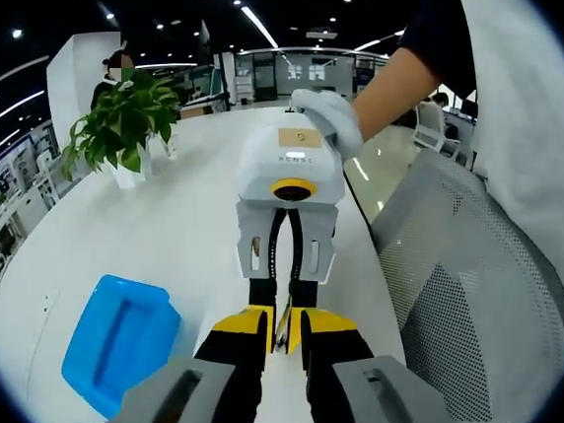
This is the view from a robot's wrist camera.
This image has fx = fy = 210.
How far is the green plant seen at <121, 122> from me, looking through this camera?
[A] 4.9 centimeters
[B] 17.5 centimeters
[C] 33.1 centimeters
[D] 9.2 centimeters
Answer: [C] 33.1 centimeters
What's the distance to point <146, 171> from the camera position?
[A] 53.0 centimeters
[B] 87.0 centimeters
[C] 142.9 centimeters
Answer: [A] 53.0 centimeters
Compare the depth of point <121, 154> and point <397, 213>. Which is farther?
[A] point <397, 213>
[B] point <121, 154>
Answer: [B] point <121, 154>
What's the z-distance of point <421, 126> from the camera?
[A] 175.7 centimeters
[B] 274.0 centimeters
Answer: [A] 175.7 centimeters
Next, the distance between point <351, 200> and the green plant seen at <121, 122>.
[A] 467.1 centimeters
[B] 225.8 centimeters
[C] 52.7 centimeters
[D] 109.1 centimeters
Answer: [C] 52.7 centimeters
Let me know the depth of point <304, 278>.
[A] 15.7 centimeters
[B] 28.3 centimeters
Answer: [A] 15.7 centimeters
